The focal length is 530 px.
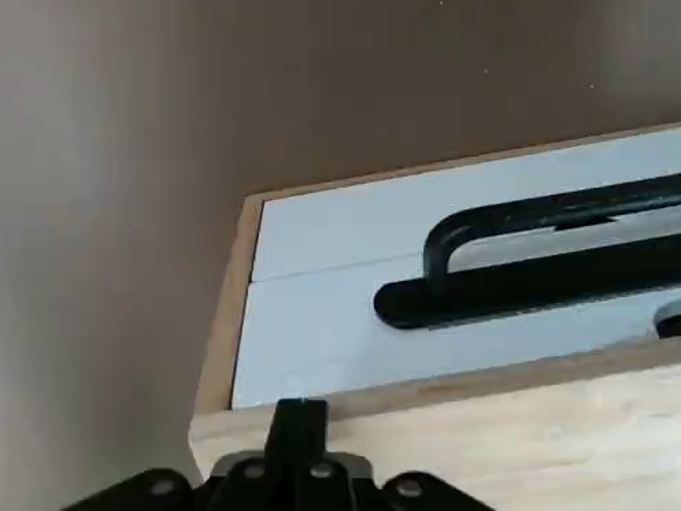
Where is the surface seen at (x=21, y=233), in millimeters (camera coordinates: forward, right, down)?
(344, -210, -14)

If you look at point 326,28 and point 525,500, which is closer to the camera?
point 525,500

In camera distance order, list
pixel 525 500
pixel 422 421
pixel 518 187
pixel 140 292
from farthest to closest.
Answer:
pixel 140 292 > pixel 518 187 > pixel 525 500 > pixel 422 421

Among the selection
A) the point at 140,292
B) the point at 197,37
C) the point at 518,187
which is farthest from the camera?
the point at 140,292

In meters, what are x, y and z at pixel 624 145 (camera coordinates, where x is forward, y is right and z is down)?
(0.297, 0.158, -0.061)

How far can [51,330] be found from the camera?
380mm

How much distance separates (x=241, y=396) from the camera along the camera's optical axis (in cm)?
17.2

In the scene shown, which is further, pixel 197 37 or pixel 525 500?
pixel 197 37

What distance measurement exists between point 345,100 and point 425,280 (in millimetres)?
158

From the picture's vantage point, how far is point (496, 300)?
0.19 m

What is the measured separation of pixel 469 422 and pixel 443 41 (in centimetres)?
22.7

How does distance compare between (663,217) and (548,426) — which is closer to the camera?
(548,426)

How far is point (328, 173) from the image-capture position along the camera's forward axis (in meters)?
0.34

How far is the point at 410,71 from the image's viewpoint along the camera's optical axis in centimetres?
31.2

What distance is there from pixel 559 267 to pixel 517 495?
8.3cm

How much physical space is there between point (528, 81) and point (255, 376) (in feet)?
0.80

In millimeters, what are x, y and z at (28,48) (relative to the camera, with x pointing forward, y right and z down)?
(293, -175, -116)

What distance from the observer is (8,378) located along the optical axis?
397 mm

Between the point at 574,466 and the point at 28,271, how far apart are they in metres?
0.35

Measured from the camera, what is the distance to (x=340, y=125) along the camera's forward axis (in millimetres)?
324

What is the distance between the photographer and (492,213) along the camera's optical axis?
184 mm

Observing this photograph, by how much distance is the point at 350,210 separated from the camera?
0.29 metres
